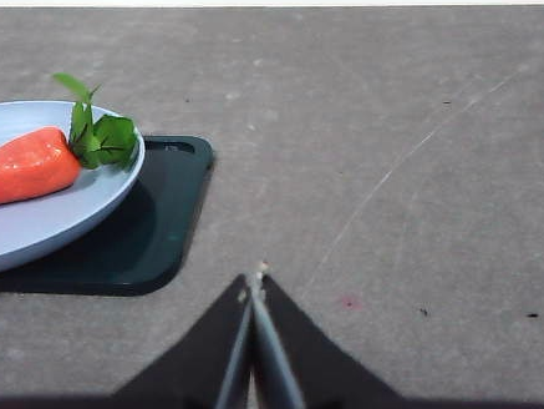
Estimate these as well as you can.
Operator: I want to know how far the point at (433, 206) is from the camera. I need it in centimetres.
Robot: About 35.8 centimetres.
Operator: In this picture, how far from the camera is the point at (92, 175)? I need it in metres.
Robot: Maybe 0.376 metres.
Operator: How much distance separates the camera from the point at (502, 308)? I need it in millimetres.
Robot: Approximately 287 millimetres.
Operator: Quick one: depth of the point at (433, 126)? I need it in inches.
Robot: About 17.4 inches from the camera.
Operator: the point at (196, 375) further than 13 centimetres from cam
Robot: No.
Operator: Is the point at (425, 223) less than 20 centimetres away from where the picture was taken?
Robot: No.
